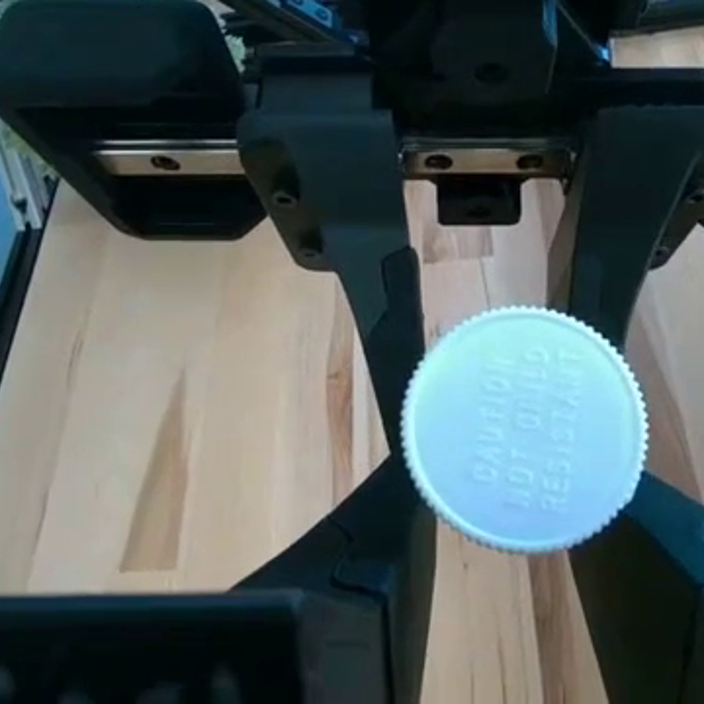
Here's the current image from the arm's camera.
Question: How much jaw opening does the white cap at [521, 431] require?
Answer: 2.6 cm.

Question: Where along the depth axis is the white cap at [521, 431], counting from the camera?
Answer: 6.8 cm.

